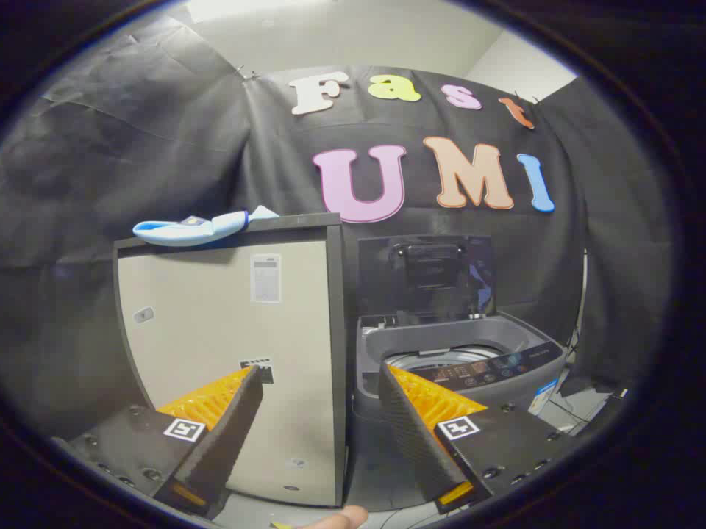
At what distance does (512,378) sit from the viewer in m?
0.231

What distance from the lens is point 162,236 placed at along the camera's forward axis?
216 mm

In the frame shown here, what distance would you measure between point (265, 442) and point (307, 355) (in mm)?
223

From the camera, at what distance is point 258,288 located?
0.250m

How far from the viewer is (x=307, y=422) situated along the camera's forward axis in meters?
0.265

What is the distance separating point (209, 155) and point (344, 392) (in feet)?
2.474

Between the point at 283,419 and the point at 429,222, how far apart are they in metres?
0.702

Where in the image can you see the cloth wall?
(93, 147)

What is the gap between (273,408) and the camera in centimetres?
25.9

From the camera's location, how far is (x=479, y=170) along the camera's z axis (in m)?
0.705

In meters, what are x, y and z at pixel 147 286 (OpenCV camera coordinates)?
(-0.276, 0.032, 0.237)

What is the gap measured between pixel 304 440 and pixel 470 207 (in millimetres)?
833

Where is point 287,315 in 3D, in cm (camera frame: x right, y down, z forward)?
(-7.1, 6.4, 25.2)

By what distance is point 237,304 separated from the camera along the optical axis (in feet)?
0.816

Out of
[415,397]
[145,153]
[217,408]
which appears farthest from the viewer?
[145,153]

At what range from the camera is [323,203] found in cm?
74.8

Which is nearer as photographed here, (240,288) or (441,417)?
(441,417)

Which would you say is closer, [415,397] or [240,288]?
[415,397]

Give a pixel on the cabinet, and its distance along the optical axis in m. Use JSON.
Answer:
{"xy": [232, 330], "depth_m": 0.249}
